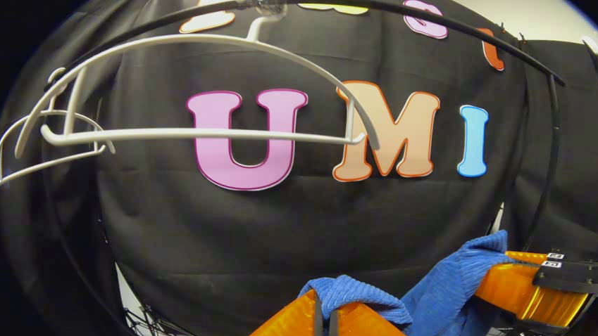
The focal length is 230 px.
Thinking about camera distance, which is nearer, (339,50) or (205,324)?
(339,50)

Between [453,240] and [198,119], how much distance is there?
2.833 ft

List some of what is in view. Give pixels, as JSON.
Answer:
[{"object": "bare white hanger", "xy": [191, 91]}, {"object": "blue knitted garment", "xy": [438, 288]}, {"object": "black rail", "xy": [410, 10]}]

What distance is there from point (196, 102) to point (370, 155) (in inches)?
18.42

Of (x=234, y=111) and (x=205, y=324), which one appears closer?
(x=234, y=111)

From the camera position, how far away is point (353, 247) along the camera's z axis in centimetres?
57.7

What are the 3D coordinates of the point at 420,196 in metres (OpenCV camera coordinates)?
(0.345, 0.086, 0.566)

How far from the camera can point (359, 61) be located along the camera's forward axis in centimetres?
52.4

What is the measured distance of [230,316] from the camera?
593 mm

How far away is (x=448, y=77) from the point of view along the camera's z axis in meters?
0.556

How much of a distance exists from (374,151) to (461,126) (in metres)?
0.351

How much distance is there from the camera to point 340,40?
52.7 centimetres

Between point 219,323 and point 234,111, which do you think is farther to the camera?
point 219,323

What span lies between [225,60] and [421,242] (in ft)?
2.730

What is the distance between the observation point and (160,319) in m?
0.628

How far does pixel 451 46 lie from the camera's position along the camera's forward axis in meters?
0.548

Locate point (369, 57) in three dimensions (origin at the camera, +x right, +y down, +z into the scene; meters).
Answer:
(0.180, -0.349, 0.527)

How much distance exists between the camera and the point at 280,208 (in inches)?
21.63
